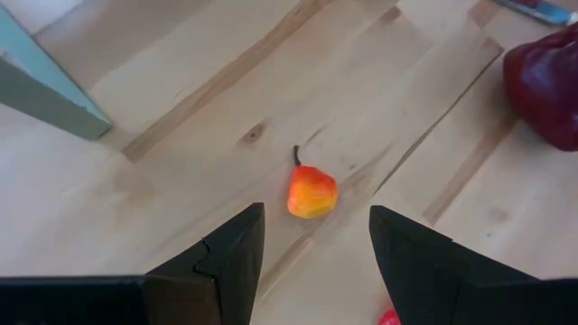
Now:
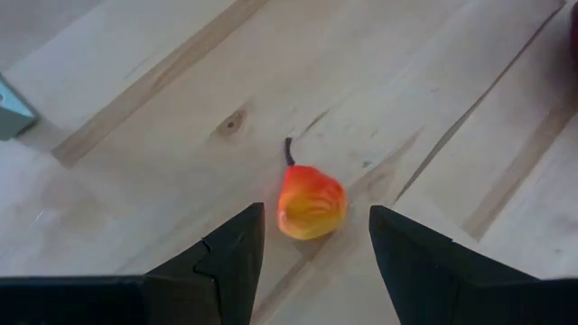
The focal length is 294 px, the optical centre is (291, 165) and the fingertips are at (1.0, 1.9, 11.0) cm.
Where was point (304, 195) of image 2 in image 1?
[308, 187]
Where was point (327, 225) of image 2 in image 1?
[323, 209]
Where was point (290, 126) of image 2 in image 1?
[297, 137]
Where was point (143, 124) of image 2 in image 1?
[189, 131]
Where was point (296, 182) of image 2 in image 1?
[302, 177]
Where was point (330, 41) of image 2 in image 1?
[328, 74]
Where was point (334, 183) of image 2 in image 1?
[330, 179]
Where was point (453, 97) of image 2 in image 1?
[417, 118]
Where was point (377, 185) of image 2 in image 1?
[360, 182]
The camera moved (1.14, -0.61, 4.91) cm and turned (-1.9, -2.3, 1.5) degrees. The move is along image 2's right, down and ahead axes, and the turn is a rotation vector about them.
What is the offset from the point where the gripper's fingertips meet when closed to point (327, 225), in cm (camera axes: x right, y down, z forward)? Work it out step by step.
Match in image 1: (323, 209)
Lens distortion: small
Corrected for the turn = (323, 209) rotated by (1.9, 2.3, -1.5) degrees = (336, 198)
Shift in y = 198 - 225 = -27 px
Pixels from centre = 198 - 165 = 33 px
Depth = (focal length * move down - pixels from centre * move ahead) / shift = (294 * (-0.61) - 33 * 4.91) / (-27) = (-179.34 - 162.03) / (-27) = -341.37 / (-27) = 12.6 cm
Right of the camera = (x - centre x) * depth / focal length = (327 - 291) * 12.6 / 294 = 1.5 cm
Down from the camera = (y - centre y) * depth / focal length = (225 - 165) * 12.6 / 294 = 2.6 cm
From the fingertips = (right, down, depth) - fingertips = (1.5, 2.6, 12.6) - (1.0, 1.9, 11.0) = (0.5, 0.7, 1.6) cm
Would closing now pinch that exact spot? maybe
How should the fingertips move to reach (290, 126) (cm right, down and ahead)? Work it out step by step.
Match in image 1: (297, 137)
Lens distortion: small
Corrected for the turn = (297, 137) rotated by (1.9, 2.3, -1.5) degrees = (308, 127)
Shift in x = 308 - 290 = 18 px
Pixels from centre = 308 - 291 = 17 px
Depth = (focal length * move right - pixels from centre * move ahead) / shift = (294 * 1.14 - 17 * 4.91) / 18 = (335.16 - 83.47) / 18 = 251.69 / 18 = 14.0 cm
Right of the camera = (x - centre x) * depth / focal length = (290 - 291) * 14.0 / 294 = 0.0 cm
Down from the camera = (y - centre y) * depth / focal length = (126 - 165) * 14.0 / 294 = -1.9 cm
From the fingertips = (right, down, depth) - fingertips = (0.0, -1.9, 14.0) - (1.0, 1.9, 11.0) = (-1.0, -3.8, 3.0) cm
Would closing now pinch that exact spot? no
